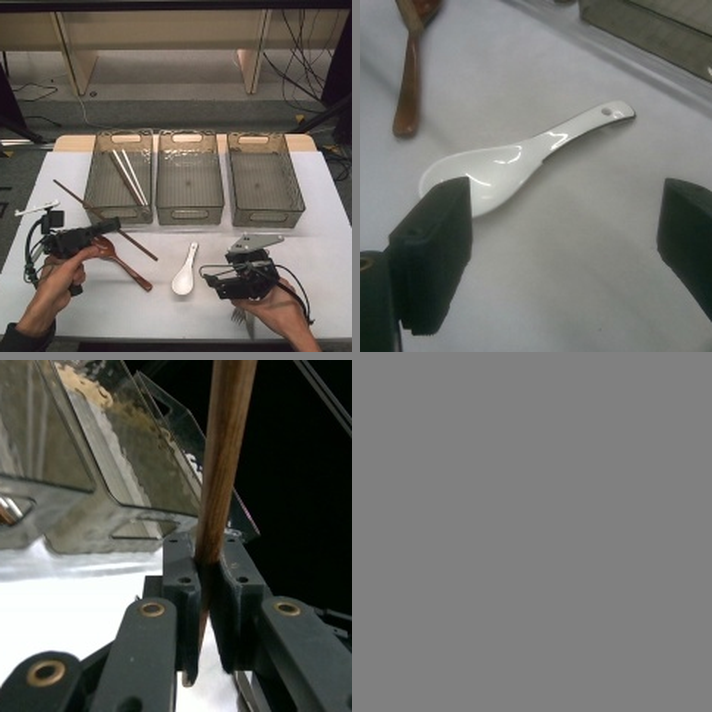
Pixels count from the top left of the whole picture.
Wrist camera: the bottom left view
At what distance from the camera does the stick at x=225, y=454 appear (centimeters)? Depth: 7.1 cm.
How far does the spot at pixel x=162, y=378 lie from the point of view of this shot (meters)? I'd say 1.407 m.
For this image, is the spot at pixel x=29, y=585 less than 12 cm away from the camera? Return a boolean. False
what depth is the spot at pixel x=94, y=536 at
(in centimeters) The camera is 25.2 cm from the spot at pixel x=94, y=536.
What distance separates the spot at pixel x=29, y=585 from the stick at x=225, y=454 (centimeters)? It comes to 19.3 cm.
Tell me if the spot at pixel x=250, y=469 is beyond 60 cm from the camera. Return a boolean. True
